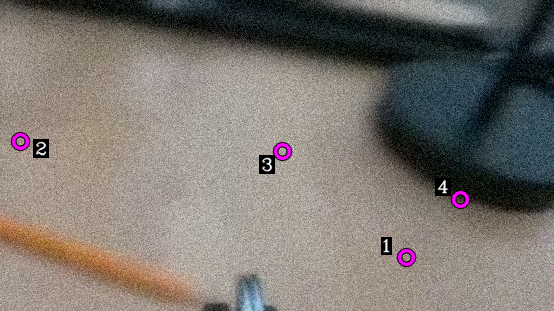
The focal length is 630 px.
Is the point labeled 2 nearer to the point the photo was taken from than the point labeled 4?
yep
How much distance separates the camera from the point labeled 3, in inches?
16.4
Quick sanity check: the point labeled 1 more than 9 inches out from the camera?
yep
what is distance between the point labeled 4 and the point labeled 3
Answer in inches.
4.6
